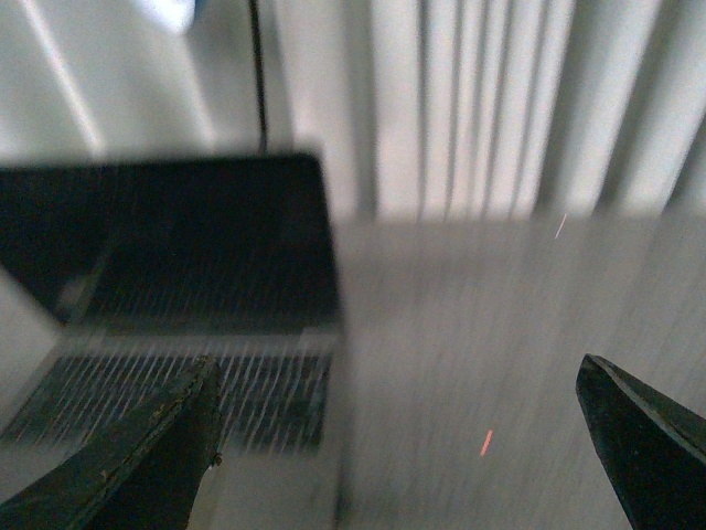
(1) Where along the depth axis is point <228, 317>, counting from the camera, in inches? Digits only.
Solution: 16.2
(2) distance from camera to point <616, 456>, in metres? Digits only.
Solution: 0.085
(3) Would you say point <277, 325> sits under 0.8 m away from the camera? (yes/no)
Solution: yes
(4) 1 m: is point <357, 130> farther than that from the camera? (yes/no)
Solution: no
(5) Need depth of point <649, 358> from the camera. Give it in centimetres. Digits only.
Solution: 36.4
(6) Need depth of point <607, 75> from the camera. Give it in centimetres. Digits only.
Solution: 50.1
